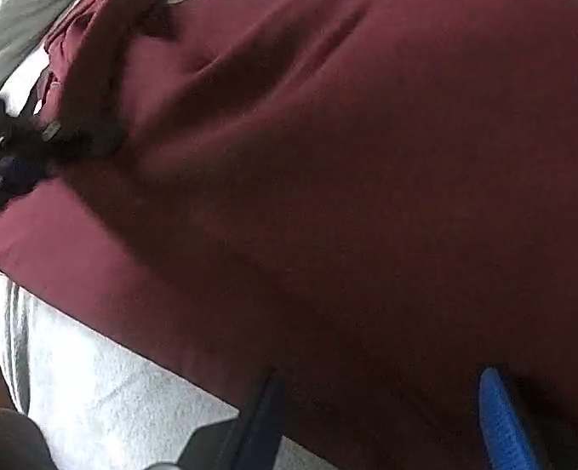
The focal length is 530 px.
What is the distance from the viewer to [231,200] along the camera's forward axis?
217 mm

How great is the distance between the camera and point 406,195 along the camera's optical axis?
0.542 feet

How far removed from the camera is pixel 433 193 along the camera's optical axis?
0.521 ft

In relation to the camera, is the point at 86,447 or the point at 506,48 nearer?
the point at 506,48

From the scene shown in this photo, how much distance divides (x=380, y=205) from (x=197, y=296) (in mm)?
91

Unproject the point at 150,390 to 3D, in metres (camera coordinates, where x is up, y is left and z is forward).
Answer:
(-0.075, 0.071, 0.246)

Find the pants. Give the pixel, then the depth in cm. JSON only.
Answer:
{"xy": [552, 205], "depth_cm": 13.2}

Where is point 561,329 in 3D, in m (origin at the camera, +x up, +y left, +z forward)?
(-0.025, -0.071, 0.123)

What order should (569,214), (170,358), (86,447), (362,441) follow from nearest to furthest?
1. (569,214)
2. (362,441)
3. (170,358)
4. (86,447)

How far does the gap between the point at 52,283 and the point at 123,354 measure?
90 mm

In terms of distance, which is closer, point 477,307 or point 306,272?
point 477,307

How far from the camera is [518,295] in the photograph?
13.4 cm

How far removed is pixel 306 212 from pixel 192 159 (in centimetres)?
7.6

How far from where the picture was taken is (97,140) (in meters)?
0.275

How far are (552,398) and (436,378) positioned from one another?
0.036 m

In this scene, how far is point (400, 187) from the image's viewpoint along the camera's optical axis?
16.7cm

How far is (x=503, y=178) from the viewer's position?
145 mm

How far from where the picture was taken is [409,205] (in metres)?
0.163
